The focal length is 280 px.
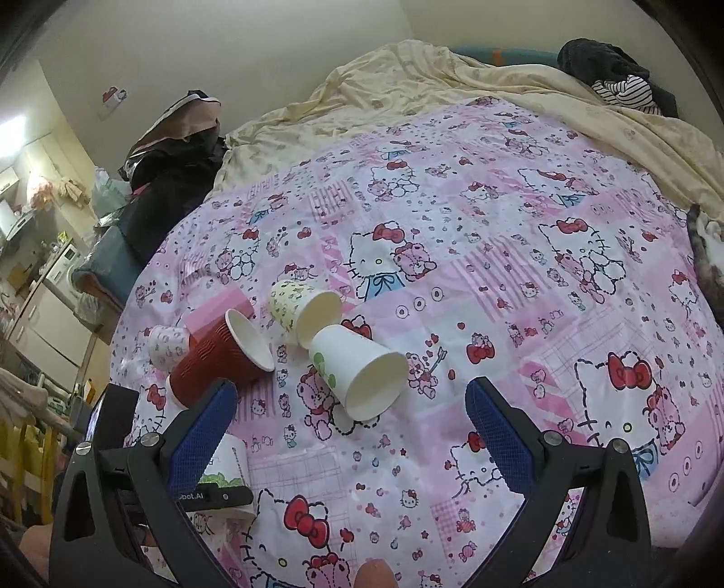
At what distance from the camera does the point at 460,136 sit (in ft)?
1.721

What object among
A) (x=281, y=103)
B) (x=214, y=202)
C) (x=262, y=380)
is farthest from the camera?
(x=281, y=103)

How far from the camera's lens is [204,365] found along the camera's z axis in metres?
0.268

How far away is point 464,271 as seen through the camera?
301 mm

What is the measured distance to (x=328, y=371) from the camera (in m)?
0.240

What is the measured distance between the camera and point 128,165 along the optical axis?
0.894 m

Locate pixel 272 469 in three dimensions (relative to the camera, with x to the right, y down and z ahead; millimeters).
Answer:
(-80, 173, 239)

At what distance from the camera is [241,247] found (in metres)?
0.523

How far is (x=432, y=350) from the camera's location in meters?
0.267

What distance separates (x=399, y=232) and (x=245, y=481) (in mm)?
361

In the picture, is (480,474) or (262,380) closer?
(480,474)

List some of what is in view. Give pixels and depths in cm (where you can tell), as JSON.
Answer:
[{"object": "white paper cup", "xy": [358, 371], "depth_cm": 21.0}, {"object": "red ribbed cup", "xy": [217, 367], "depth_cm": 26.7}, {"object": "cream blanket", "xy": [453, 82], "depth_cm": 83.6}, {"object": "pink cup", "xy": [217, 310]}, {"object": "yellowish patterned cup", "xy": [303, 308], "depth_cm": 27.9}, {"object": "small white cup", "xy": [165, 346], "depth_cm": 32.5}]

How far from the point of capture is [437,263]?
325mm

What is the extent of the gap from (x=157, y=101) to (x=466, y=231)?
1.708 meters

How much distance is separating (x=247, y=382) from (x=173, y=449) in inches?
9.50

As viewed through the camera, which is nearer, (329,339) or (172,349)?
(329,339)

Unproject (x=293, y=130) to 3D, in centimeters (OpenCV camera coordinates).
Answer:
(-23.9, -71.6, 100.4)

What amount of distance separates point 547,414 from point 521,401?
0.029 meters
